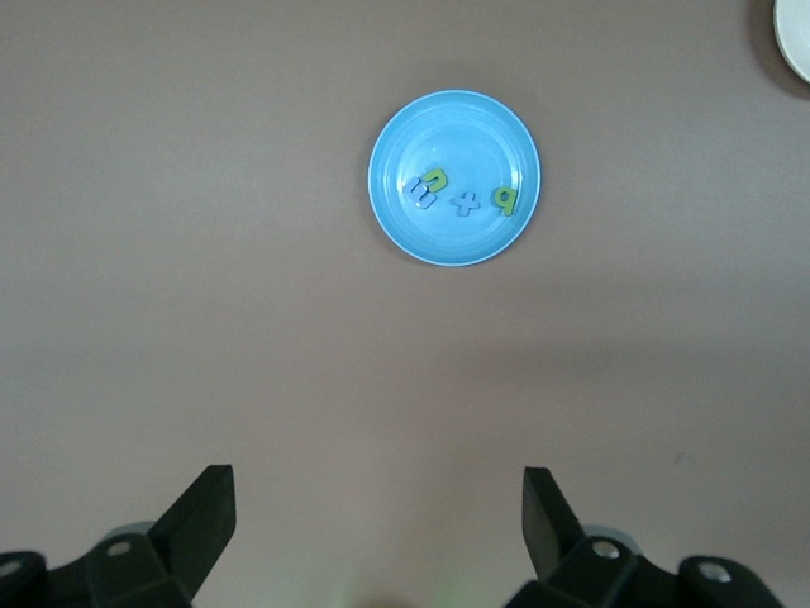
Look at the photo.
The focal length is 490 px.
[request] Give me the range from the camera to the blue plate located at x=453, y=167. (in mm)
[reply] 583 millimeters
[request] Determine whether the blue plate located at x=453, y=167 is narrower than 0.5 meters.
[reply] yes
